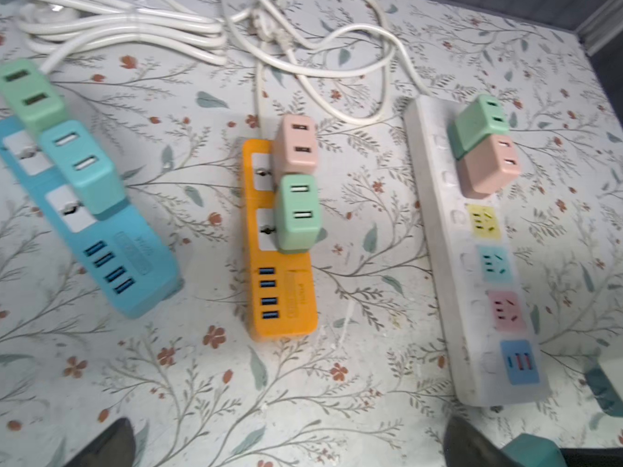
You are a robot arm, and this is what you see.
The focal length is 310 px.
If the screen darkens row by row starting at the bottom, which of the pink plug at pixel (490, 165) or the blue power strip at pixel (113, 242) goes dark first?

the blue power strip

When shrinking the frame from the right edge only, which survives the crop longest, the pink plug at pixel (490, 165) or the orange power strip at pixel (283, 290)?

the orange power strip

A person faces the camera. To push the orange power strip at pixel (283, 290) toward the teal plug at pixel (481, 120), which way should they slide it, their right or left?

left

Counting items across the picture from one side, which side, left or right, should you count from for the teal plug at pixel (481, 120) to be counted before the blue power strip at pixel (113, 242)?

right

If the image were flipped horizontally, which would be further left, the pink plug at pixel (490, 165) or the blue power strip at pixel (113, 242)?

the pink plug

